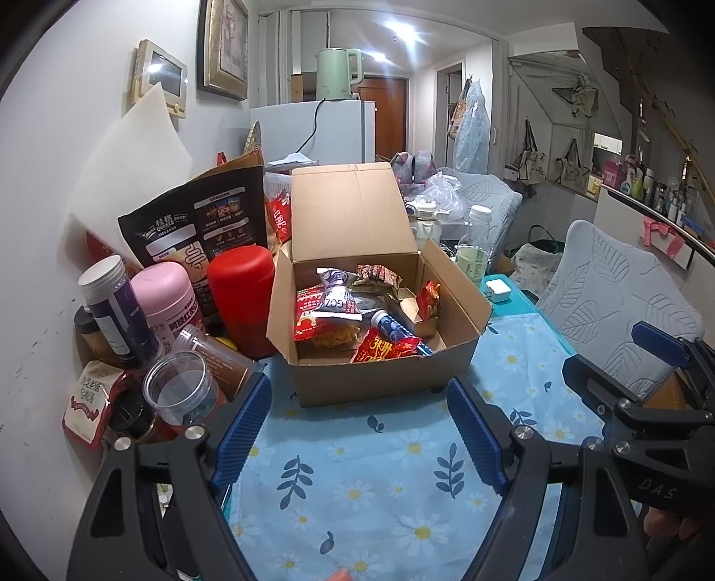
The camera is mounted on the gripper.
### How far is the floral blue tablecloth at (x=380, y=483) from where the picture was taken?
Options: 9.7 in | 20.3 in | 29.3 in | 14.0 in
9.7 in

### The red-gold packet at (x=384, y=349): less than 30 in from camera?
Options: Yes | No
Yes

### Estimate the distance from the camera to the grey-white pouch at (x=338, y=297).
Options: 24.3 in | 9.3 in | 15.0 in
15.0 in

